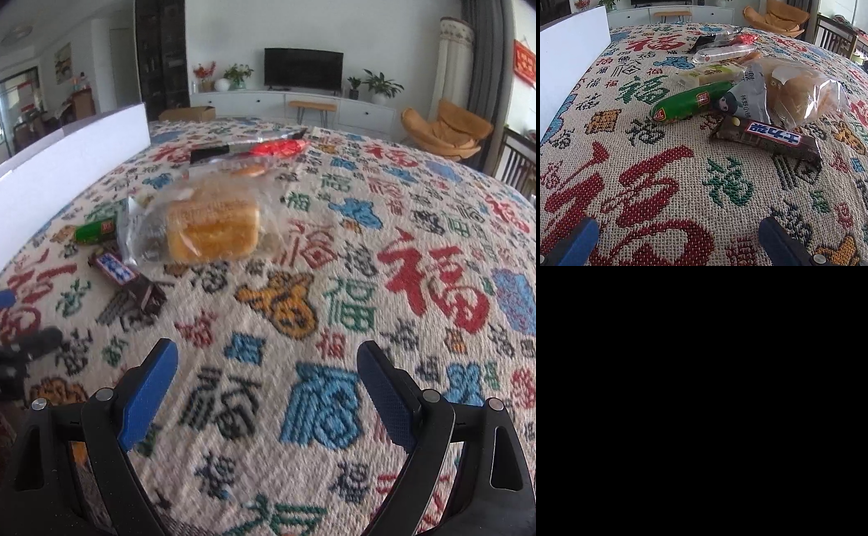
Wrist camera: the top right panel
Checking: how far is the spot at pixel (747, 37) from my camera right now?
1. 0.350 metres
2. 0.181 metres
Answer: 1. 0.350 metres
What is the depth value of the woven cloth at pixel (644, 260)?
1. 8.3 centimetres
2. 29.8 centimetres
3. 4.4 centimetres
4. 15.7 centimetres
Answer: 1. 8.3 centimetres
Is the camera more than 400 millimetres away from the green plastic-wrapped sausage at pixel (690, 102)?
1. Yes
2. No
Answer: 2. No
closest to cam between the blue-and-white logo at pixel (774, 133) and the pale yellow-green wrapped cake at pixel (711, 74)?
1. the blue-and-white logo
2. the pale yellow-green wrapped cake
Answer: 1. the blue-and-white logo
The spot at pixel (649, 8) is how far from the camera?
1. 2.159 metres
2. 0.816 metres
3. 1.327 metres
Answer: 1. 2.159 metres
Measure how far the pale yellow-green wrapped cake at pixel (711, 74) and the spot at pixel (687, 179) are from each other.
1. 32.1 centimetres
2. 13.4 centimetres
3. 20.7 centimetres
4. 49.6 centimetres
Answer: 2. 13.4 centimetres
